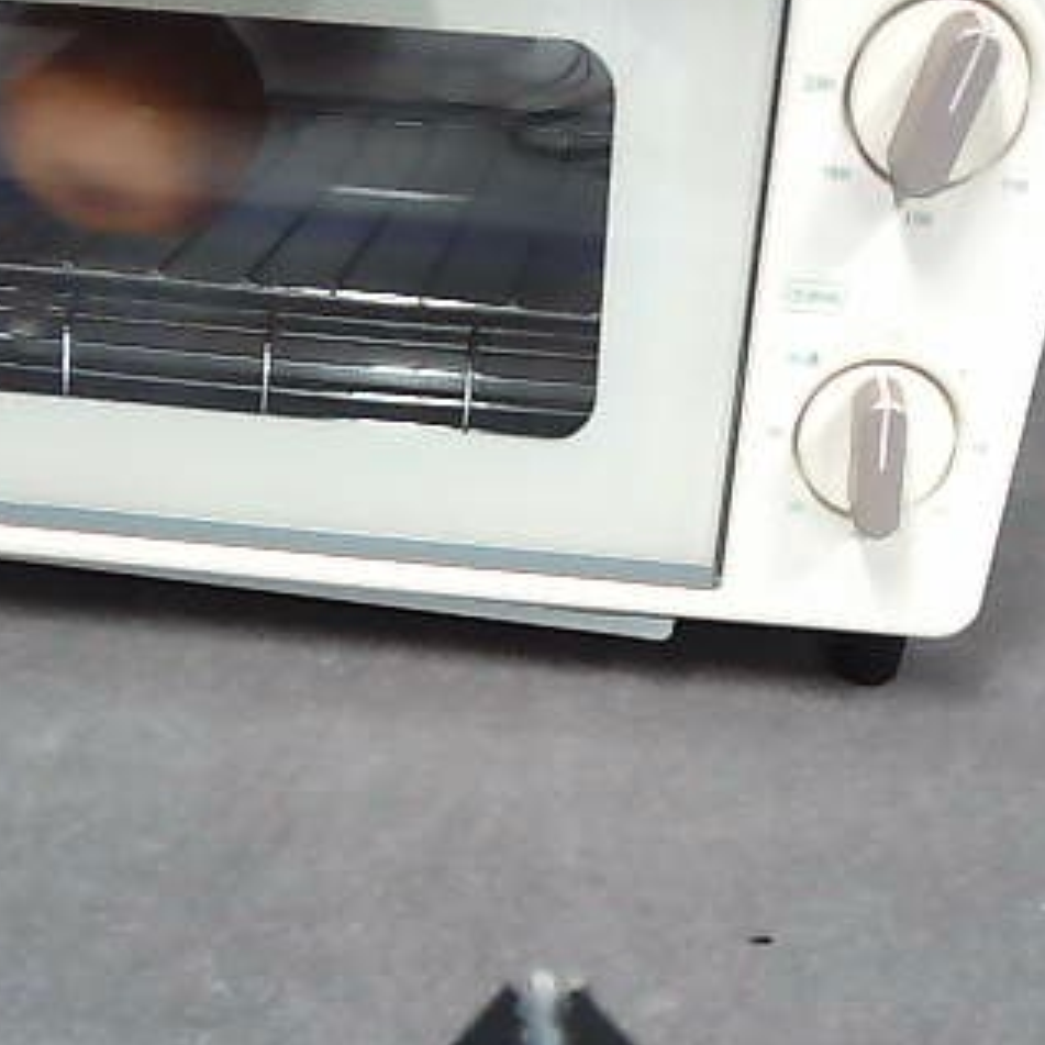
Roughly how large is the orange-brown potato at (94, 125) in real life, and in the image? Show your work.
Real size: about 5.8 cm
Endpoints: (1, 125), (262, 125)
Apparent size = 262 - 1 = 261 px
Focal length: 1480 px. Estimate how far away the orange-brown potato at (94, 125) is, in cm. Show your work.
Depth = focal length * real size / apparent size = 1480 * 5.8 / 261 = 32.9 cm
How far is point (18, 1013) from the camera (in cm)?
28.6
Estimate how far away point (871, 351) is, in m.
0.33
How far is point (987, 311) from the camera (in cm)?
32.2
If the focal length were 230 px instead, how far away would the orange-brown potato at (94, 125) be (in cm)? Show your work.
Depth = focal length * real size / apparent size = 230 * 5.8 / 261 = 5.1 cm
